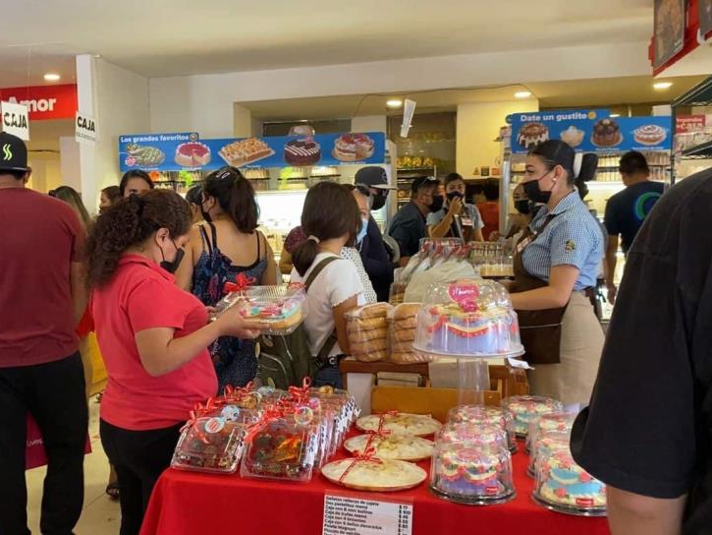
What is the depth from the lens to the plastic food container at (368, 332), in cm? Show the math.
Edges: (368, 304), (368, 362)
True span across the view ≈ 20.0 cm
Span in pixels = 362 − 304 = 58 px
Focal length ≈ 730 px
Depth = focal length × true span ÷ span in pixels = 730 × 20.0 ÷ 58 = 251.7 cm
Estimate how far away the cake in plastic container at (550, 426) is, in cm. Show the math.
Edges: (525, 438), (576, 415)
True span across the view ≈ 15.3 cm
Span in pixels = √((576 − 525)² + (438 − 415)²) = 56 px
Depth = focal length × true span ÷ span in pixels = 730 × 15.3 ÷ 56 = 199.4 cm
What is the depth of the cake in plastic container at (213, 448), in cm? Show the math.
Edges: (175, 447), (244, 447)
True span across the view ≈ 18.7 cm
Span in pixels = 244 − 175 = 69 px
Depth = focal length × true span ÷ span in pixels = 730 × 18.7 ÷ 69 = 197.8 cm
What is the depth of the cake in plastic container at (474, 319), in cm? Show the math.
Edges: (416, 318), (517, 318)
True span across the view ≈ 29.6 cm
Span in pixels = 517 − 416 = 101 px
Depth = focal length × true span ÷ span in pixels = 730 × 29.6 ÷ 101 = 213.9 cm
